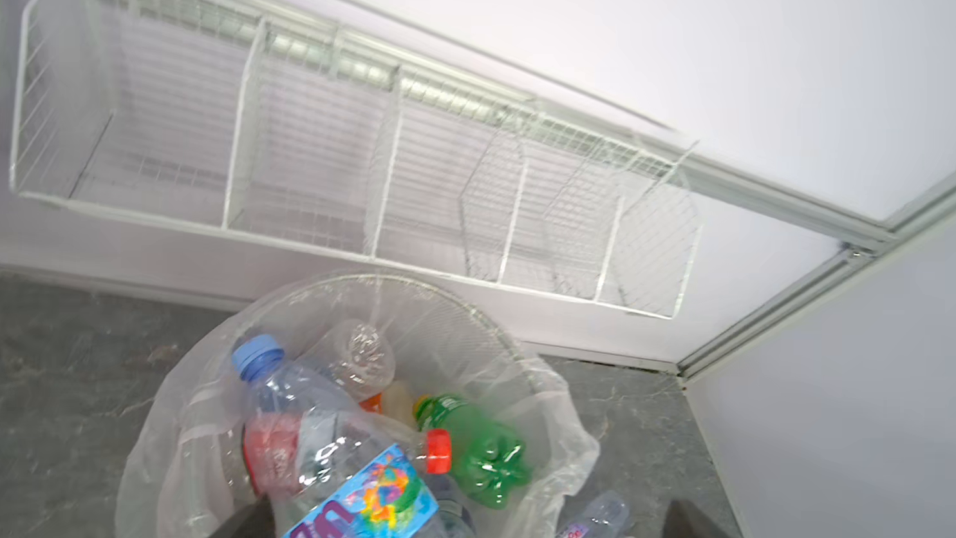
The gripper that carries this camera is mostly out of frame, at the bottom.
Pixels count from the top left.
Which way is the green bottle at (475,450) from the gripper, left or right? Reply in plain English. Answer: I'd say right.
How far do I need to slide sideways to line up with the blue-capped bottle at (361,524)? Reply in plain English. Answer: Close to 2.2 inches left.
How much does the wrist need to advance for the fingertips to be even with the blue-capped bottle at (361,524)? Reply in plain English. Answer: Still 4.4 inches.
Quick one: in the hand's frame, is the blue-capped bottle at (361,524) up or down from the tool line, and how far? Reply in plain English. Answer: Move 5.9 inches down.
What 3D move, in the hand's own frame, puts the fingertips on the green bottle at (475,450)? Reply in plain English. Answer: Go 0.7 inches right, 7.0 inches down and 7.5 inches forward.
